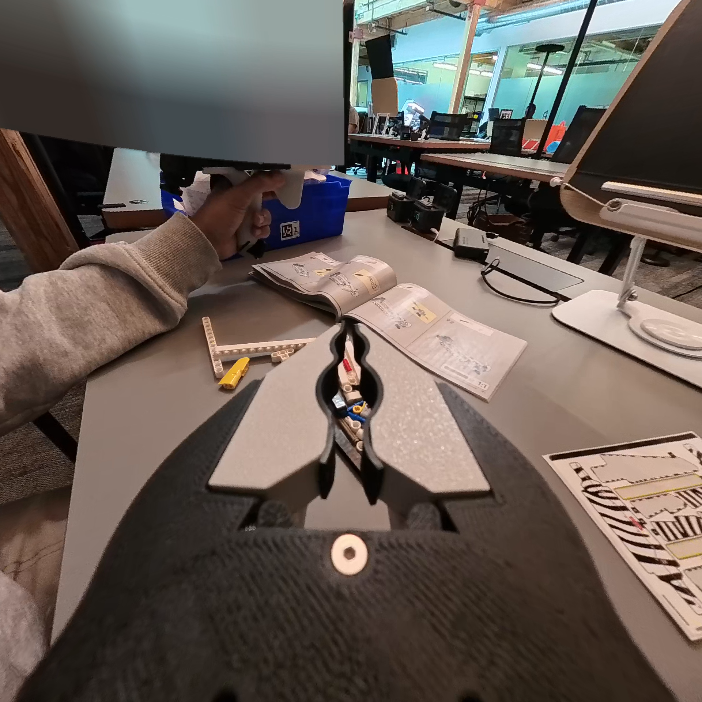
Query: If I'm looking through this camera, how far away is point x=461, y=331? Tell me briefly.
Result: Somewhere near 354 millimetres.
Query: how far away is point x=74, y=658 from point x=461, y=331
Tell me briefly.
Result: About 363 millimetres, straight-line.
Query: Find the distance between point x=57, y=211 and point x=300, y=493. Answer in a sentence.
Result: I get 2038 millimetres.
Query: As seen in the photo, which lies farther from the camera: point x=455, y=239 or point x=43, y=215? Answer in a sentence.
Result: That's point x=43, y=215.
